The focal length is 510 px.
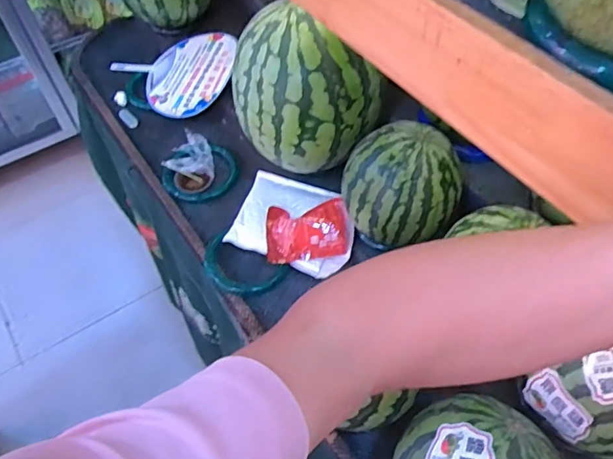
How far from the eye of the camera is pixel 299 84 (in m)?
0.714

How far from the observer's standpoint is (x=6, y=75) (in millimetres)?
2147

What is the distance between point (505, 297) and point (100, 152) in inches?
53.16

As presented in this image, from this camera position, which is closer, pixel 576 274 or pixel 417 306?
pixel 576 274

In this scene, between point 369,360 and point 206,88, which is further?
point 206,88

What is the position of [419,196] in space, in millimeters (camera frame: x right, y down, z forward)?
(154, -45, 697)

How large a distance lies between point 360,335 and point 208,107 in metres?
0.821

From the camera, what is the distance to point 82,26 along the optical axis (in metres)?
2.060

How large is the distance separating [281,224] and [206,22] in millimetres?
632

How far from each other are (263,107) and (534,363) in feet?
1.842

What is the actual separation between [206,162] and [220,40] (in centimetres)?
31.8

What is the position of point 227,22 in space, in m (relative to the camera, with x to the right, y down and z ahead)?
(-0.180, -0.470, 1.164)

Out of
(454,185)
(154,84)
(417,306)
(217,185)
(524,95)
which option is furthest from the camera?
(154,84)

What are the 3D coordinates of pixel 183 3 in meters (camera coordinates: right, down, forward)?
(-0.257, -0.472, 1.070)

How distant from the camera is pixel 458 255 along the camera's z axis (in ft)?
0.930

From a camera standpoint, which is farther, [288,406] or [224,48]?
[224,48]

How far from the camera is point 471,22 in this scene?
1.241 feet

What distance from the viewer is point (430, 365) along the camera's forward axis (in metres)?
0.287

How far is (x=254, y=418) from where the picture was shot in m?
0.248

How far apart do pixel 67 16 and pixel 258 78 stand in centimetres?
169.5

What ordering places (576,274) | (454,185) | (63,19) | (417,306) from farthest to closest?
1. (63,19)
2. (454,185)
3. (417,306)
4. (576,274)

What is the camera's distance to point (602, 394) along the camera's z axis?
0.525 metres

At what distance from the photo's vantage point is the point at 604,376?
529 mm
